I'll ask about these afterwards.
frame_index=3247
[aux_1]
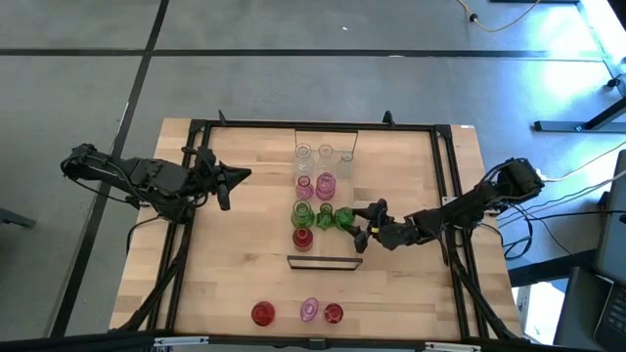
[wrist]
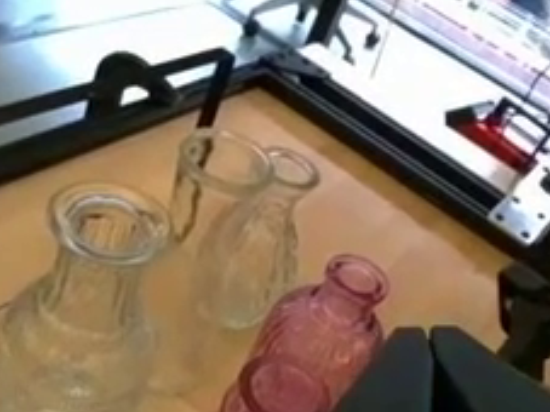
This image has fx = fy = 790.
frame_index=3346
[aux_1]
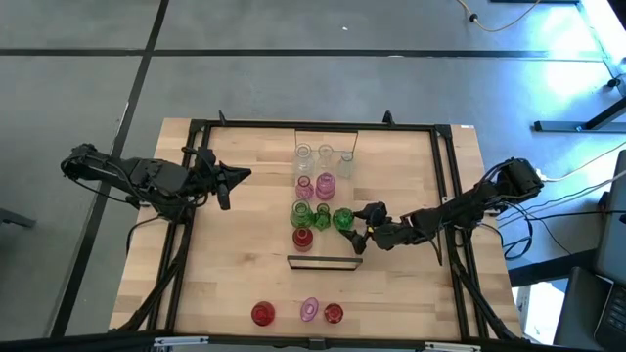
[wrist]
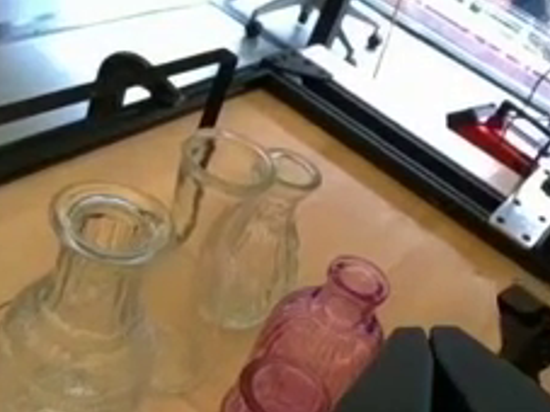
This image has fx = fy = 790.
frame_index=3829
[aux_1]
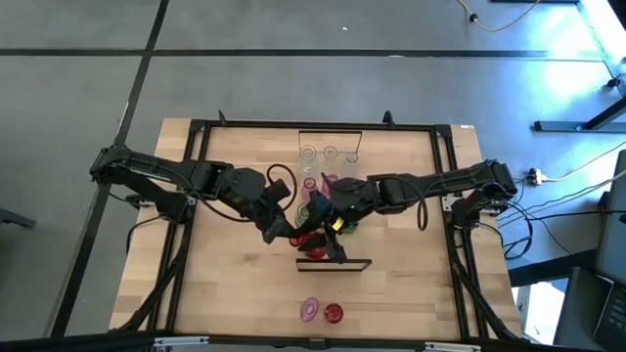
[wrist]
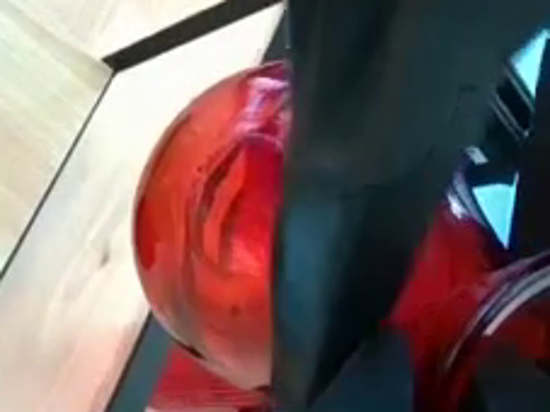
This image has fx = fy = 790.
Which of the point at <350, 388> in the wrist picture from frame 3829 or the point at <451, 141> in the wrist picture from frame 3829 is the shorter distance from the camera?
point at <350, 388> in the wrist picture from frame 3829

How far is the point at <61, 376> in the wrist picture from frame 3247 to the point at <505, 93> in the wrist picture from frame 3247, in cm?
302.7

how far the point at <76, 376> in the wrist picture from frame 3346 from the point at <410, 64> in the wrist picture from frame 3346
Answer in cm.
289.6

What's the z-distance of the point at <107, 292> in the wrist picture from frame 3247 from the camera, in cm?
33.9

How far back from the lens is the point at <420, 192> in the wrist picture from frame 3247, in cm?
78.7

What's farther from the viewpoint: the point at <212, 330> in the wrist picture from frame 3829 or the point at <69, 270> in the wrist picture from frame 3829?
point at <69, 270> in the wrist picture from frame 3829

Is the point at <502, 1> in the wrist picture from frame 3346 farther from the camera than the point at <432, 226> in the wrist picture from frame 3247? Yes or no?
Yes

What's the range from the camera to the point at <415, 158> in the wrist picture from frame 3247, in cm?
82.6

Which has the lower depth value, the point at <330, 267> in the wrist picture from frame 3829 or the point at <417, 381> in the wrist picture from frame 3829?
point at <417, 381> in the wrist picture from frame 3829

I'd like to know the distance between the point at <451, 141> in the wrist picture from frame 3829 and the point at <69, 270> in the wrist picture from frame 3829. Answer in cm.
34.0

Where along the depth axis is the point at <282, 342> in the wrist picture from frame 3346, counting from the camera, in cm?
36.4

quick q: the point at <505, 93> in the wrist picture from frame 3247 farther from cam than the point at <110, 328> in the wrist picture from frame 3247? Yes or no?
Yes

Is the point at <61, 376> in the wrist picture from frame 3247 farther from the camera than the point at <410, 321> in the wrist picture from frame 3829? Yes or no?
Yes

